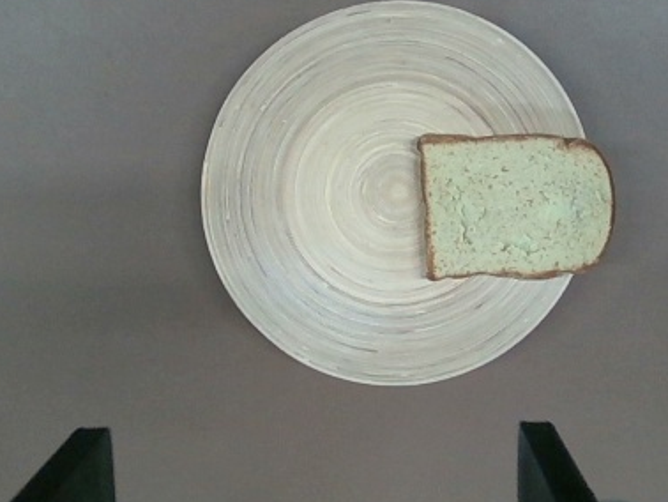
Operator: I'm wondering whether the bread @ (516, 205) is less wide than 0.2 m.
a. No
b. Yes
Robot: b.
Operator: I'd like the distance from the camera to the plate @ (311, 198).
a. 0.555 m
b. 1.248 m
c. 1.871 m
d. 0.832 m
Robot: a.
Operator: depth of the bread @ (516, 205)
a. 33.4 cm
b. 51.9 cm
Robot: b.
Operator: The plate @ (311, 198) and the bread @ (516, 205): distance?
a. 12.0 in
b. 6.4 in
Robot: b.
